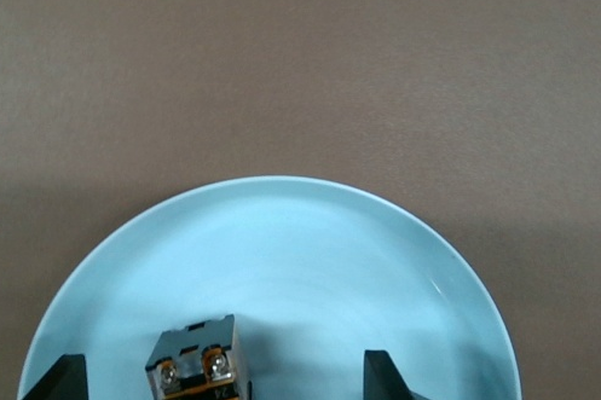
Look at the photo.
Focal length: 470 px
Need depth of the orange switch from the camera. (Unit: centimetres)
15
